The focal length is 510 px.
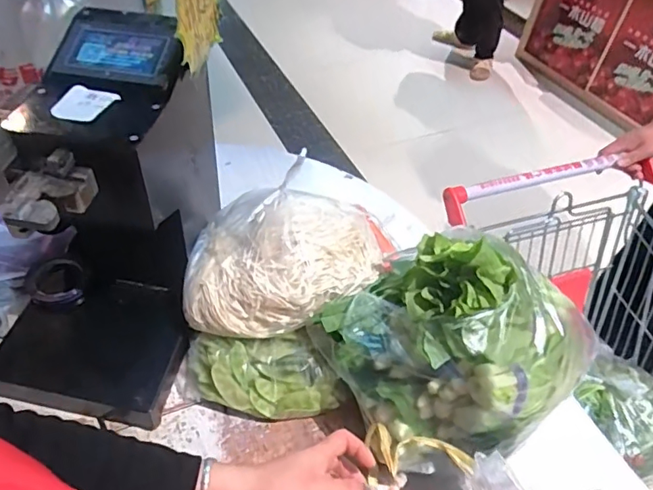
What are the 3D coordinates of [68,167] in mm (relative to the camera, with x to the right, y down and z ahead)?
(-266, -80, 507)

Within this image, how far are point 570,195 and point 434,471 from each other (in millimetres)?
612

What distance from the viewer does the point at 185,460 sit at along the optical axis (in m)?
0.431

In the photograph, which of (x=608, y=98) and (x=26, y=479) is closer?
(x=26, y=479)

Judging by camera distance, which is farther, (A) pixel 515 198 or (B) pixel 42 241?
(A) pixel 515 198

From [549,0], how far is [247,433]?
259.7 cm

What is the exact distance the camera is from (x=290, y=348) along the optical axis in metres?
0.713

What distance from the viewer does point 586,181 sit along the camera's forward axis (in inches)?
39.79

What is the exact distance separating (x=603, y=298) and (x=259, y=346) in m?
0.801

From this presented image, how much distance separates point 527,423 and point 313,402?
261 mm

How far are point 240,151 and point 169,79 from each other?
555mm

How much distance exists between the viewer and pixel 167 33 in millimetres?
584

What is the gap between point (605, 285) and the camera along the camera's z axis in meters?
1.124

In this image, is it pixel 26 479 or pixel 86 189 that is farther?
pixel 86 189

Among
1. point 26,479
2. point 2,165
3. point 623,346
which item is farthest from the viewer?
point 623,346

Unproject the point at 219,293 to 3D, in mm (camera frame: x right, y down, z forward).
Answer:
(-145, 65, 677)

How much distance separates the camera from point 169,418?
69.8 cm

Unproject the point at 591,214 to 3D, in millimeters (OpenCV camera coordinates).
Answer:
(499, -58, 1022)

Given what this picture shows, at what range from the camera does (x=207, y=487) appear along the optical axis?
0.425 m

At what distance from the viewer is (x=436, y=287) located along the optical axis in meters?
0.612

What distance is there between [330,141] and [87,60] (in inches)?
77.32

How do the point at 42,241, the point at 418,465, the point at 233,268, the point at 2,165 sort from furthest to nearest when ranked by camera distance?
the point at 42,241 → the point at 233,268 → the point at 418,465 → the point at 2,165

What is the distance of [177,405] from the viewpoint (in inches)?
27.89
